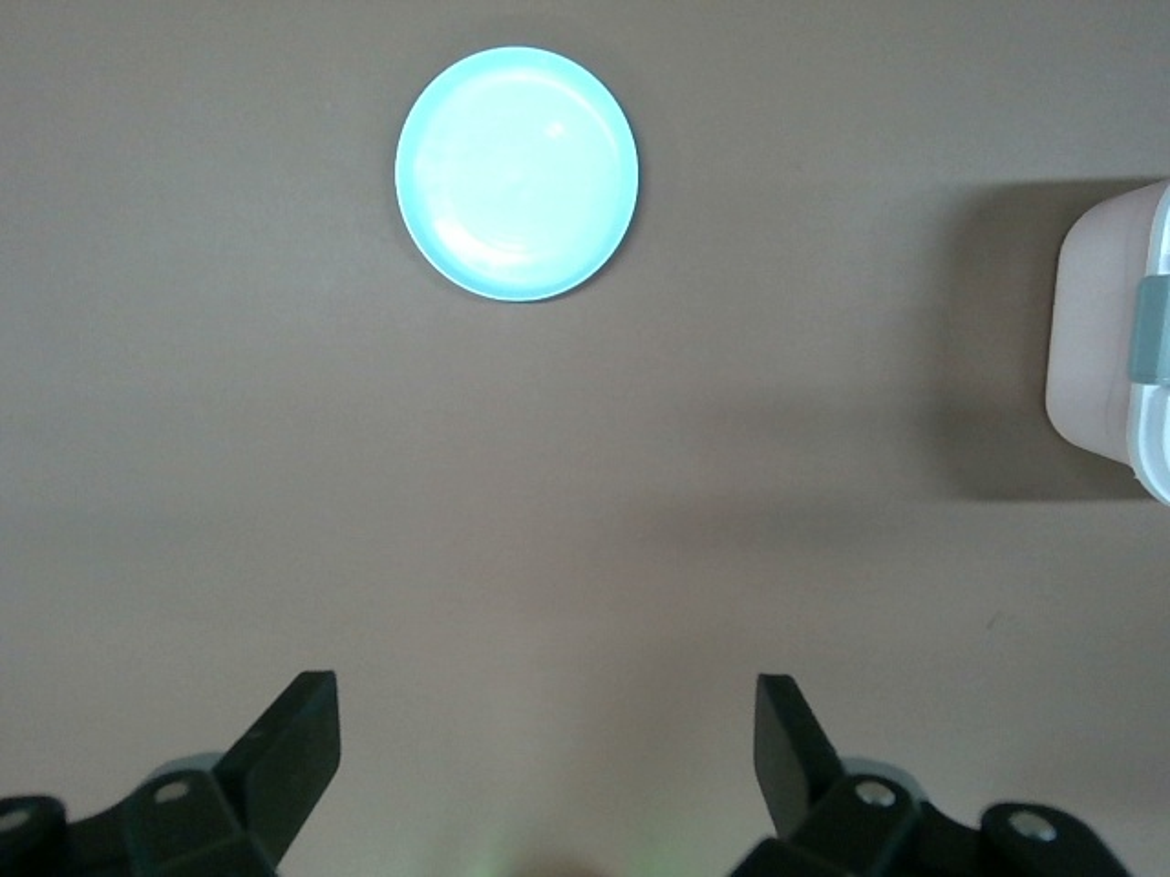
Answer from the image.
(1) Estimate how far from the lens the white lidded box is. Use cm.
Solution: 48.2 centimeters.
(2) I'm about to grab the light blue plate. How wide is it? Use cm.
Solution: 18.5 centimeters.
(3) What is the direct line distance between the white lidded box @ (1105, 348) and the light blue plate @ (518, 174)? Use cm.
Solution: 43.9 centimeters.
